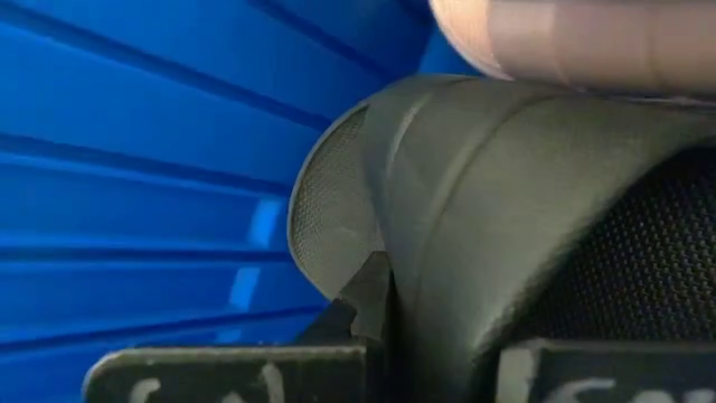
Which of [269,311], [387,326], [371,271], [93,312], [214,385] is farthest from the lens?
[269,311]

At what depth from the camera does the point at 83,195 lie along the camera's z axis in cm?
10.9

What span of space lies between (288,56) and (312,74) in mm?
12

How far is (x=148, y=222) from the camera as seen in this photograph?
0.12 meters

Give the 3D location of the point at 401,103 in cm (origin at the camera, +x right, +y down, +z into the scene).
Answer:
(1.1, -2.9, 10.3)

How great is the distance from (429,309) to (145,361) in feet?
0.16

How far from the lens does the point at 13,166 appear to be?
97 mm

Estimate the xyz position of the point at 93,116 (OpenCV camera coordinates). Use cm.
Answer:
(-7.7, -2.6, 10.3)

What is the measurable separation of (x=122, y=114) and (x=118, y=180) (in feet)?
0.07

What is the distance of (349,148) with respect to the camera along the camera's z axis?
0.13 m

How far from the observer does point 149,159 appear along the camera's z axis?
11.7 cm

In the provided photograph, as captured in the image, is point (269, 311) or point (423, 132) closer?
point (423, 132)

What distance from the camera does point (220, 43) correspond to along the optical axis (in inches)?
4.60

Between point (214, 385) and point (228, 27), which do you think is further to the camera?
point (228, 27)

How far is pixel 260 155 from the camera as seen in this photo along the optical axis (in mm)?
141

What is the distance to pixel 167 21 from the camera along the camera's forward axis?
0.10 m

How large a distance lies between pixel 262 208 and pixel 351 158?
0.156ft

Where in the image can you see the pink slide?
(582, 40)
